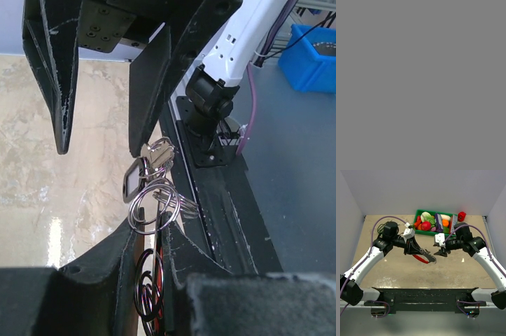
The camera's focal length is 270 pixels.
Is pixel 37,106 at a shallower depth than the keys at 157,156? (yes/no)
No.

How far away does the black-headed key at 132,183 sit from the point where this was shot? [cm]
About 16.2 cm.

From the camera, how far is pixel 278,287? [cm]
About 3.2 cm.

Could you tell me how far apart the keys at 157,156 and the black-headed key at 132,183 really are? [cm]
About 2.6 cm.

